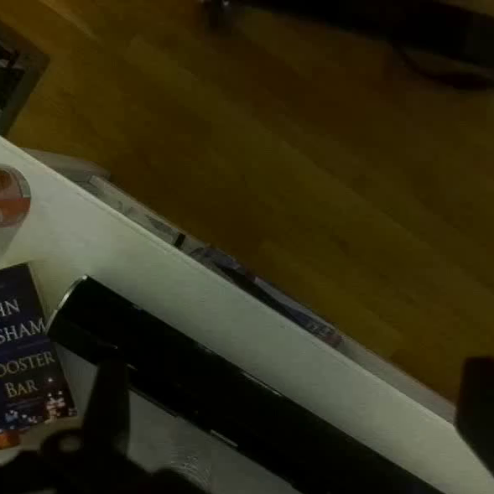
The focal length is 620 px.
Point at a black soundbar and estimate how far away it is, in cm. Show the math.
Pixel: (101, 325)
Endpoints: (237, 449), (273, 389)
Size in pixels = √((273 - 237)² + (449 - 389)²) = 70 px
Physical size ≈ 7.0 cm
Distance = focal length × physical size / size in pixels = 620 × 7.0 / 70 = 62.0 cm
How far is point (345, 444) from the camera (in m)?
0.61
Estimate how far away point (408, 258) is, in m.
1.19
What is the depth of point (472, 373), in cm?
15.7
